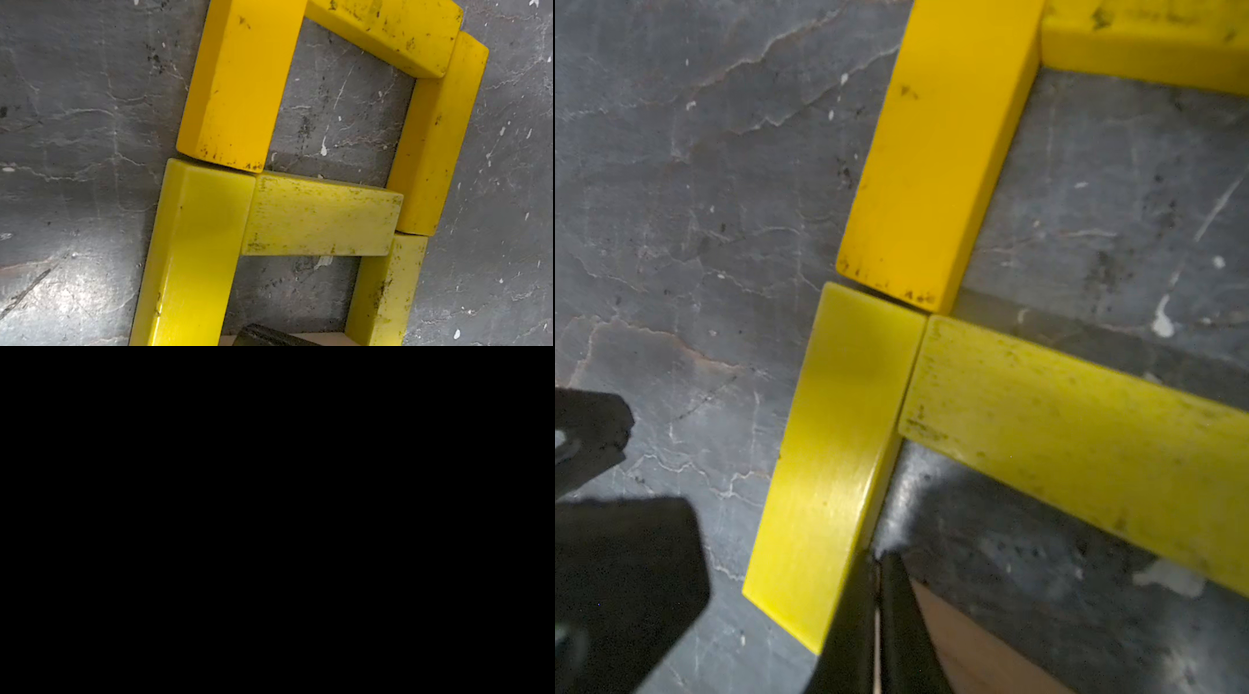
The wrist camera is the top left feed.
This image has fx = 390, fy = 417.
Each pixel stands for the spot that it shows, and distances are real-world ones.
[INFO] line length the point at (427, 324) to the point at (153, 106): 231 millimetres
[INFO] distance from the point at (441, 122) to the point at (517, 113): 113 millimetres
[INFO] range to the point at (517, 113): 294 millimetres
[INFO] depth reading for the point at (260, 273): 171 millimetres
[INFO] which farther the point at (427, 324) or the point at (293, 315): the point at (427, 324)
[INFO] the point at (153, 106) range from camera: 121 millimetres
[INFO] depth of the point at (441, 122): 208 millimetres
